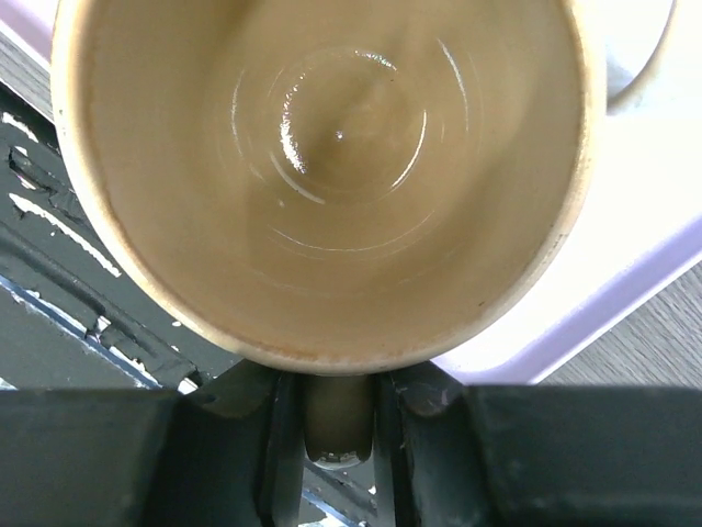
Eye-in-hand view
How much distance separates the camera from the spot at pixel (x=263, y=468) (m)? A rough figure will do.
0.07m
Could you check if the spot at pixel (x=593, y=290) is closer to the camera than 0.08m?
no
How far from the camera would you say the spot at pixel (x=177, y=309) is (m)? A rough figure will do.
0.08m
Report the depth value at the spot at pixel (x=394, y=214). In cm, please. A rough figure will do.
13cm
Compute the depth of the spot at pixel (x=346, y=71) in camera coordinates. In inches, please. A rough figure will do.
5in
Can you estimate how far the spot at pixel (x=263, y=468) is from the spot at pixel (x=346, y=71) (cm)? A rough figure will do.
11cm
